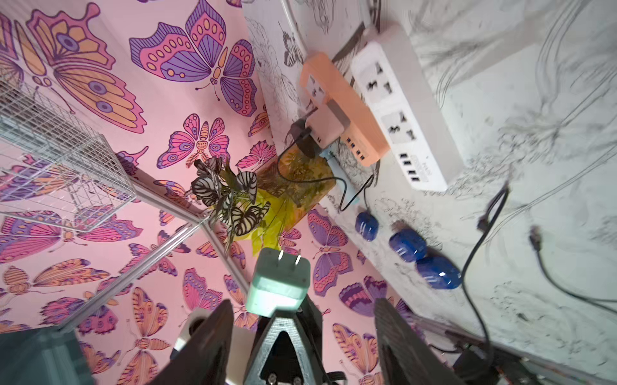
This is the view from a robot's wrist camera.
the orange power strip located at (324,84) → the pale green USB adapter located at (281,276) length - 232 mm.
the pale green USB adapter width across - 40 mm.
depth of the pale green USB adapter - 156 mm.
